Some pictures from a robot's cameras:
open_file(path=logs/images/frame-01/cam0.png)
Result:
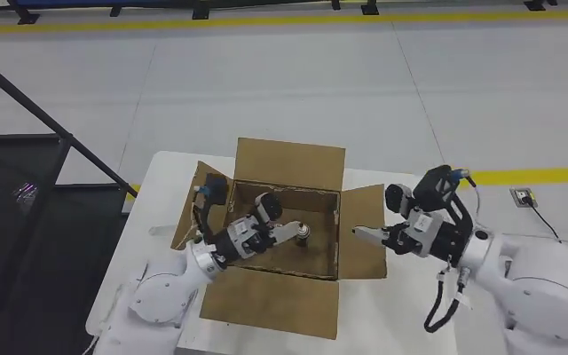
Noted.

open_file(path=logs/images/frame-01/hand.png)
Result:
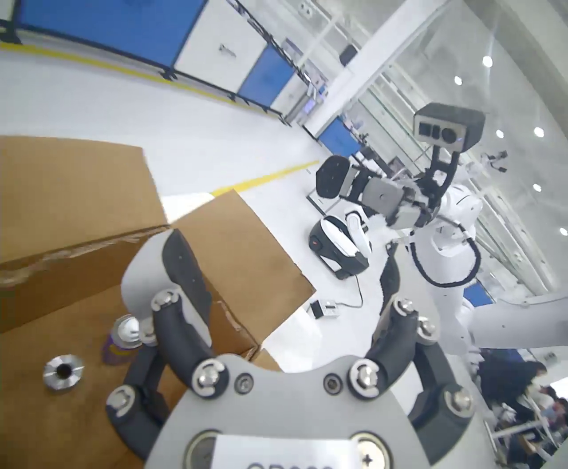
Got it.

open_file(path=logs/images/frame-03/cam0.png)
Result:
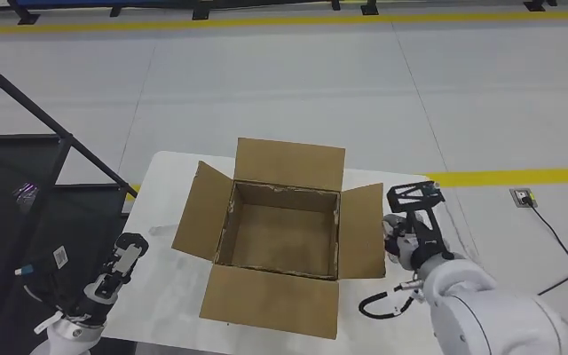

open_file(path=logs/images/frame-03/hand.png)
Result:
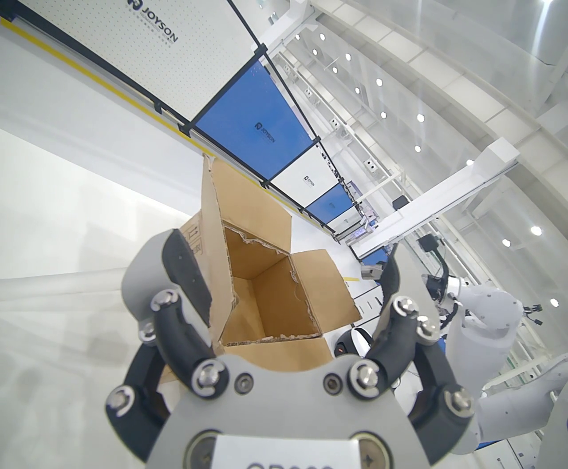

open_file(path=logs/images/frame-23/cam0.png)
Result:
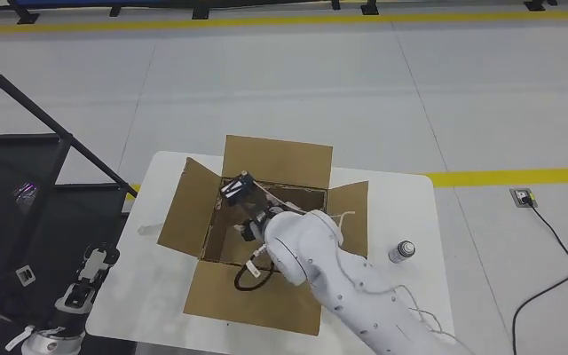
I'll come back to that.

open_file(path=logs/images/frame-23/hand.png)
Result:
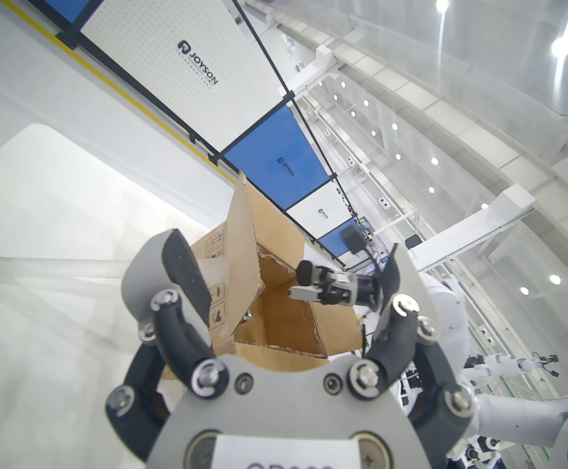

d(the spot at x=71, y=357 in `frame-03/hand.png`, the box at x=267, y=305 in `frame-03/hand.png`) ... 16.1in
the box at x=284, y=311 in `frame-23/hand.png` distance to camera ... 23.9in
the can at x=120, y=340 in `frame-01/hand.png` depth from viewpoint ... 9.7in
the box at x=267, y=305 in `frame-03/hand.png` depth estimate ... 23.3in
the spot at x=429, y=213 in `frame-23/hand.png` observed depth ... 235.5in
